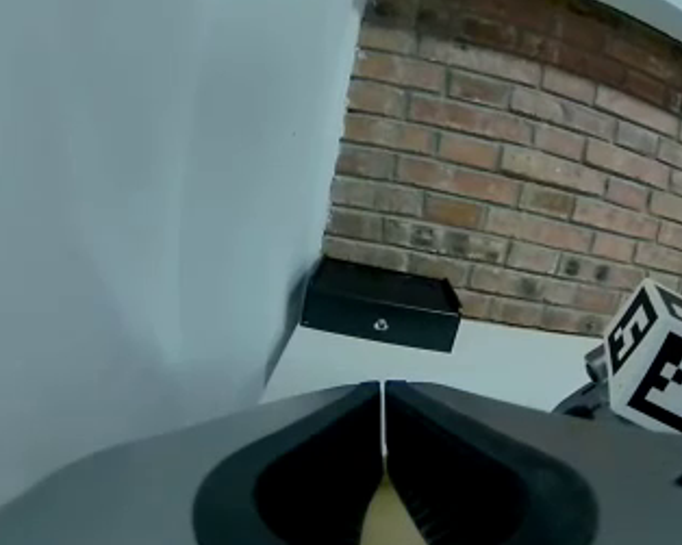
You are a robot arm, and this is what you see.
From where the picture was taken, the spot at pixel 268,90 is about 35.7 cm away.
The distance of the spot at pixel 389,153 from the spot at pixel 172,90 is about 36.7 cm.
The distance from the spot at pixel 140,137 to the spot at pixel 635,1 is 78.4 cm.
The spot at pixel 448,148 sits deeper in the scene than the spot at pixel 172,90, by 21.8 cm.
Judging by eye, the spot at pixel 389,153 is 55.4 cm from the camera.
Relative to the camera, the spot at pixel 635,1 sits at a depth of 31.2 cm.
The spot at pixel 140,137 lies at roughly 30.0 cm from the camera.
Judging by eye, the spot at pixel 537,57 is 46.0 cm from the camera.
